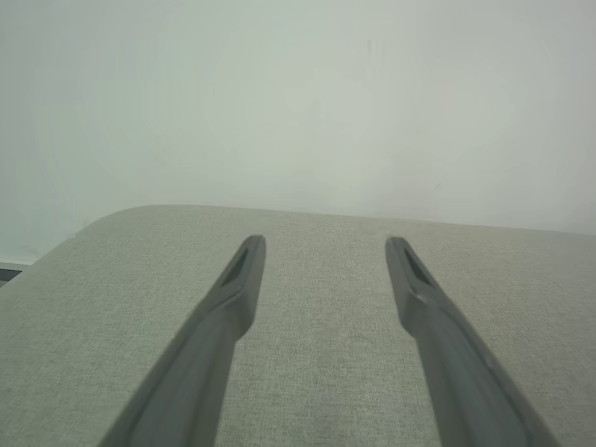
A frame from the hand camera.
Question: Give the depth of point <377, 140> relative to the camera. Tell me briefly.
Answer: I'd say 593mm.

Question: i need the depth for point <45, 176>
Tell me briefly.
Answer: Point <45, 176> sits about 678mm away.

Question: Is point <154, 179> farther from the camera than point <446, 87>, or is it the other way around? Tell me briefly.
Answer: It's point <154, 179>.

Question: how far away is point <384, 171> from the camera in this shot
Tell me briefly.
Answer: Looks like 616mm.

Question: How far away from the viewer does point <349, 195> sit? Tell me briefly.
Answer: Approximately 644mm.

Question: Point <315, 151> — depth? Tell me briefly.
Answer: Its depth is about 610mm.

